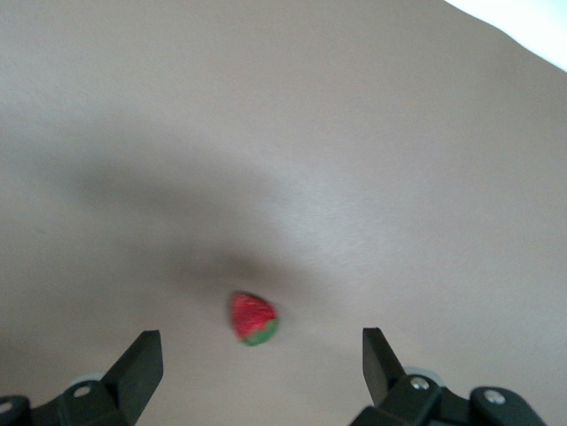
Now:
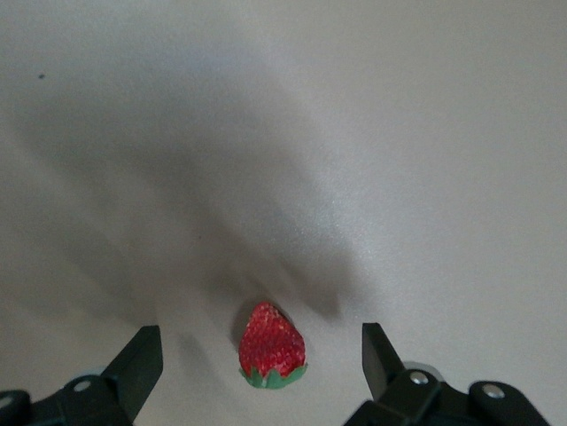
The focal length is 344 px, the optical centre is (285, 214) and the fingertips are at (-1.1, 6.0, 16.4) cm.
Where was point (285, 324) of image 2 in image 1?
[262, 305]
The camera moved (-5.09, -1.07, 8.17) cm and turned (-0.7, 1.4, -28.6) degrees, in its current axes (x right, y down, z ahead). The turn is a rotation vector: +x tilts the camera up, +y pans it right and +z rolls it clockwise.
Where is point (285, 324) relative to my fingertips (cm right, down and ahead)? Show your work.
Match in image 1: (262, 305)
Lens distortion: small
Without the rotation = (262, 305) rotated by (0.7, -1.4, 28.6) degrees = (214, 277)
Disparity in x = 214 - 285 = -71 px
Pixels from centre = 214 - 285 = -71 px
Depth = (focal length × move right - pixels from centre × move ahead) / disparity = (344 × (-5.09) - (-71) × 8.17) / (-71) = (-1750.96 - (-580.07)) / (-71) = -1170.89 / (-71) = 16.5 cm
Right of the camera = (x - centre x) × depth / focal length = (285 - 285) × 16.5 / 344 = 0.0 cm
Down from the camera = (y - centre y) × depth / focal length = (324 - 214) × 16.5 / 344 = 5.3 cm
From the fingertips = (right, down, depth) - fingertips = (0.0, 5.3, 16.5) - (-1.1, 6.0, 16.4) = (1.1, -0.7, 0.1) cm
Between the fingers? yes
